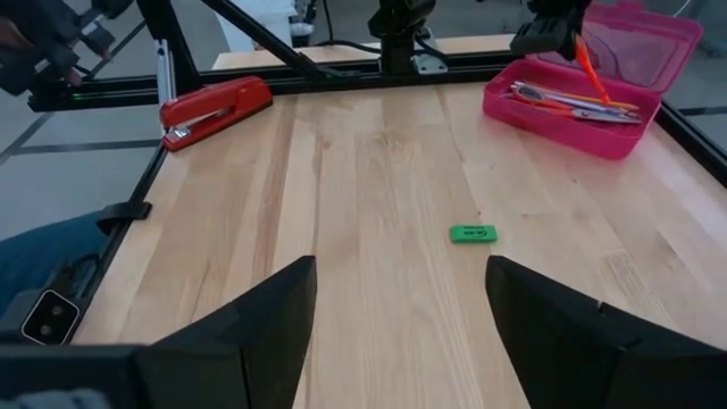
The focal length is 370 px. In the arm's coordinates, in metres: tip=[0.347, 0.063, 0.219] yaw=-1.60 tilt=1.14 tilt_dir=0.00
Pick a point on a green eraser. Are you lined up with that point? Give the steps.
Green eraser: pixel (462, 233)
Going straight down, the gripper lands: below the image
Offset right in the image ~ 0.079 m
Offset up in the image ~ 0.199 m
Image right, in the arm's axes = (cos(yaw), sin(yaw)) = (cos(-1.60), sin(-1.60)) = (-0.029, -1.000)
Image up, in the arm's axes = (-sin(yaw), cos(yaw)) = (1.000, -0.029)
Move = offset right * image right + offset up * image up = 0.079 * (-0.029, -1.000) + 0.199 * (1.000, -0.029) = (0.197, -0.085) m
New position = tip + move = (0.347, 0.063) + (0.197, -0.085) = (0.544, -0.022) m
Distance to move = sqrt(0.197**2 + (-0.085)**2) = 0.215 m
Lined up (within 0.02 m)? 0.215 >= 0.02, so no
